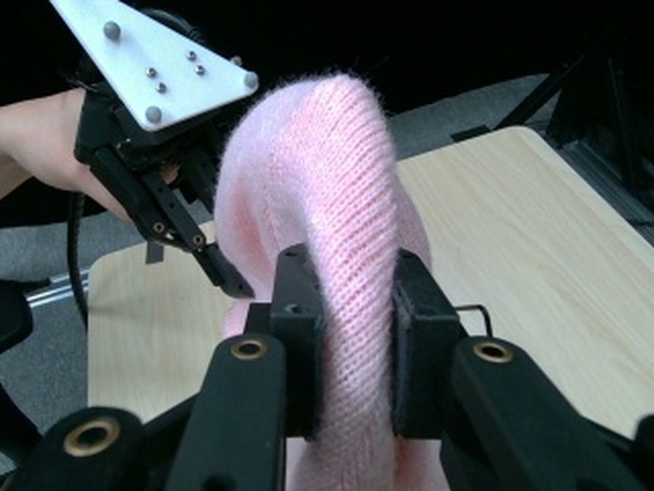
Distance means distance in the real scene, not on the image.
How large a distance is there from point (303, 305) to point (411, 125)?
162.5 cm

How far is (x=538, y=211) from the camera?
514 millimetres

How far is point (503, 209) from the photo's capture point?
519 mm

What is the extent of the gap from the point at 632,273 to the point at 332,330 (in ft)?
1.584

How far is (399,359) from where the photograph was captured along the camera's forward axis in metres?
0.081

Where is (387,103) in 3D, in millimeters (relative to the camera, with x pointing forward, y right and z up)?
(1328, 176, 421)

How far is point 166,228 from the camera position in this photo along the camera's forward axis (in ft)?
0.765

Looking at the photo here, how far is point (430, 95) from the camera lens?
1.367m

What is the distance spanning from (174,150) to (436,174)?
396 millimetres

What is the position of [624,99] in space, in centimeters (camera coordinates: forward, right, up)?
(126.1, 81.2, 40.0)

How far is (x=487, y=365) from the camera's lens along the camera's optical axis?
0.220ft

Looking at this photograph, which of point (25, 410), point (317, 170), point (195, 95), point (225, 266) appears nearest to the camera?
point (317, 170)

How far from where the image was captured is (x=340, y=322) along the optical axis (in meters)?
0.082

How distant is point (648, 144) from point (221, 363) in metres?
1.581

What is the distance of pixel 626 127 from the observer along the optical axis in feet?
4.132

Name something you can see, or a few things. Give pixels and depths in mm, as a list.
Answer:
- hat (328,193): 86 mm
- table (583,266): 467 mm

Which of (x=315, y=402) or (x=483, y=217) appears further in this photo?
(x=483, y=217)

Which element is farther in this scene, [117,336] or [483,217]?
[483,217]
